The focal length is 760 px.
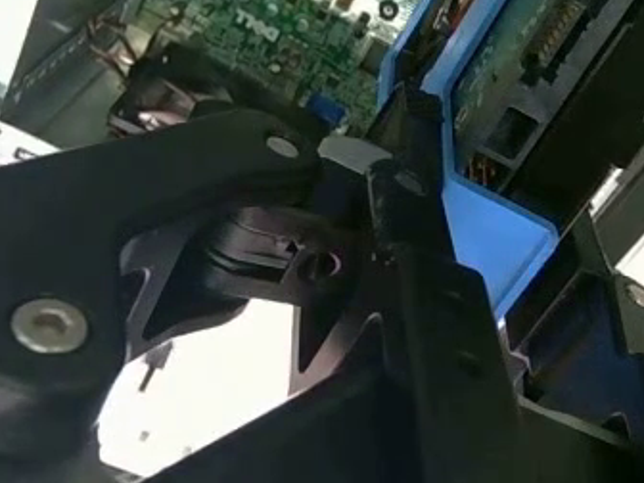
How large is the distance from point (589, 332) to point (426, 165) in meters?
0.037

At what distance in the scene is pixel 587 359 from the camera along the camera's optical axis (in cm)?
11.4

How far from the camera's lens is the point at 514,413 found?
7.6 cm

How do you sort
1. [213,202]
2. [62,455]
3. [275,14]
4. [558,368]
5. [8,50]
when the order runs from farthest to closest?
[275,14] → [8,50] → [558,368] → [213,202] → [62,455]

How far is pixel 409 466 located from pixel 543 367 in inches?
2.50

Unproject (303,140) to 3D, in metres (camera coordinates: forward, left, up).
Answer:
(0.114, 0.003, 0.015)

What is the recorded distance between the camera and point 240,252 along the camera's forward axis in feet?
0.349

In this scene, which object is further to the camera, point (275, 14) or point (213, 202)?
point (275, 14)

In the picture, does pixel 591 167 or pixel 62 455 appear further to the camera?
pixel 591 167

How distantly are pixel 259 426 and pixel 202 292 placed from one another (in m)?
0.035

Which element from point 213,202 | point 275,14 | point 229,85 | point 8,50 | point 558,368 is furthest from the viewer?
point 275,14

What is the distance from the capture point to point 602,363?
10.9 cm

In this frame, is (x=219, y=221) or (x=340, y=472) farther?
(x=219, y=221)

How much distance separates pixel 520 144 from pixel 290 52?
0.338 m

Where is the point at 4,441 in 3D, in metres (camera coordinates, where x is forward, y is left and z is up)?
(0.069, 0.026, -0.017)

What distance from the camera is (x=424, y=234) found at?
0.102 metres

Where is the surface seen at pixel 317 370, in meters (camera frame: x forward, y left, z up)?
(0.106, 0.000, -0.018)

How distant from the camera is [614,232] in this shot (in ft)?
1.682

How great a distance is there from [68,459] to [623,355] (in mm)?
72

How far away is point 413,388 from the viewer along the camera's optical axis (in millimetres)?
74

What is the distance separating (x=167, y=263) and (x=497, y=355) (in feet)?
0.140

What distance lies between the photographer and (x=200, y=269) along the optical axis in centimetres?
10.5

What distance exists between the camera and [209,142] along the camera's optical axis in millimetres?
103
